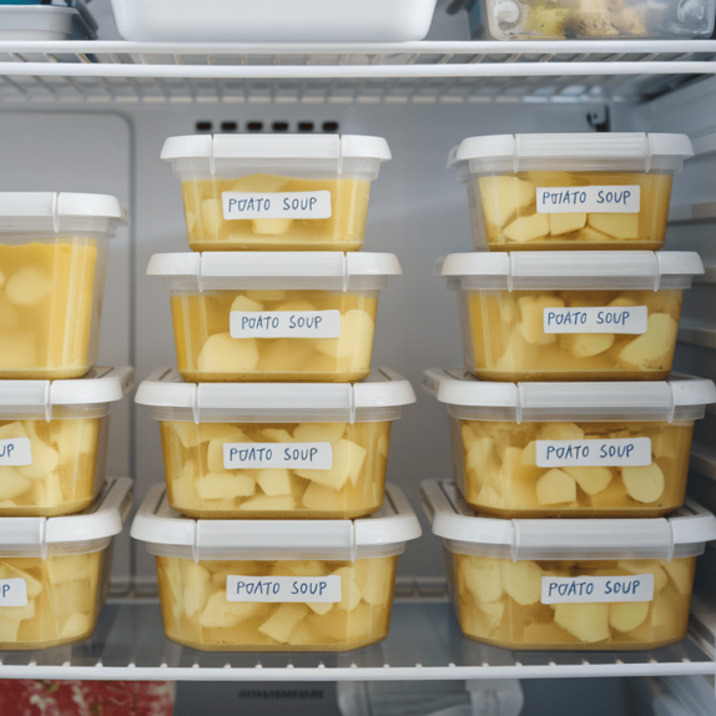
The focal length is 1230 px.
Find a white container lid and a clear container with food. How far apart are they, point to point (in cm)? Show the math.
White container lid: pixel (565, 532), depth ≈ 68.6 cm
Clear container with food: pixel (570, 574), depth ≈ 69.7 cm
Offset in the image plane ≈ 2.7 cm
Depth offset = 69.7 - 68.6 = 1.1 cm
Total distance = √(offset in the image plane² + depth offset²) = √(2.7² + 1.1²) = 2.9 cm
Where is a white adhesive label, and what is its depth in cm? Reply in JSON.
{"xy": [285, 589], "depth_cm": 68.9}
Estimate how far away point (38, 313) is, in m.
0.676
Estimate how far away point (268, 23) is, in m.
0.647
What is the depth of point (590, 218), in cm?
69.0
